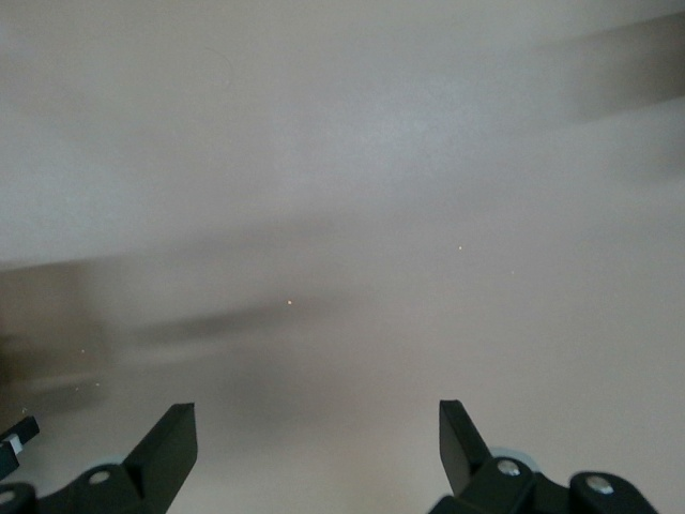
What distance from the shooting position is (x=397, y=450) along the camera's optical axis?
24.60 inches

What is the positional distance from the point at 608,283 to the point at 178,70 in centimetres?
64.1

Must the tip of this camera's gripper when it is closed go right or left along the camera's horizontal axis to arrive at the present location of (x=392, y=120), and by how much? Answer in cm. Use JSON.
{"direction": "right", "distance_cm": 7.1}

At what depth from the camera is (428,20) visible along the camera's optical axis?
508 millimetres

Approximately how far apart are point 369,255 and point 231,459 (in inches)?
14.99

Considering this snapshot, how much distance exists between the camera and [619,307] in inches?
22.74

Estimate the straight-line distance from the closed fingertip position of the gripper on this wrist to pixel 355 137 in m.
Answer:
0.431

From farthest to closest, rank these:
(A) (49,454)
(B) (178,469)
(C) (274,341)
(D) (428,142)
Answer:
(A) (49,454) → (C) (274,341) → (D) (428,142) → (B) (178,469)

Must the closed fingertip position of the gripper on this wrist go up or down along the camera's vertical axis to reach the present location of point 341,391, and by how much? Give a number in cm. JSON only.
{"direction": "down", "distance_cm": 13.5}

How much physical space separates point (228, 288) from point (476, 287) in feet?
1.132

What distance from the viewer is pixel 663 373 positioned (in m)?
0.597

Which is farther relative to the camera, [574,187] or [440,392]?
[440,392]

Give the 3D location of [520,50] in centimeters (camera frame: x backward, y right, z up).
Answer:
(-51.3, 21.9, 26.0)

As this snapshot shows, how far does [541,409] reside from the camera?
2.001ft

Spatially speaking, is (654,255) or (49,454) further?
(49,454)

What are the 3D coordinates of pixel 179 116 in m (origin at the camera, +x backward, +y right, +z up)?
(-0.532, -0.214, 0.184)

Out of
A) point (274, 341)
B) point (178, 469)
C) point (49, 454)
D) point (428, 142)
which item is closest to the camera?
point (178, 469)

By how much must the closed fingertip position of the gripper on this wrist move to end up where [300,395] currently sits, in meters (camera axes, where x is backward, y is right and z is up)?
(-0.445, -0.055, -0.142)

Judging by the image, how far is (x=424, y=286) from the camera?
574 mm

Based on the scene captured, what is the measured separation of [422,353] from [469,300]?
4.00 inches

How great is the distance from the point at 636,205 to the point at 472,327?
0.891ft

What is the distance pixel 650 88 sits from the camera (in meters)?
0.520

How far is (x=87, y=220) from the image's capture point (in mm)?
559

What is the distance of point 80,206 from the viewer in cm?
55.5

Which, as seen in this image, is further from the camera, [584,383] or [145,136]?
[584,383]

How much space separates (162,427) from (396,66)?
0.500 m

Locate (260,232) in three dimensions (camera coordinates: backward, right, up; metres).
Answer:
(-0.562, -0.114, 0.035)
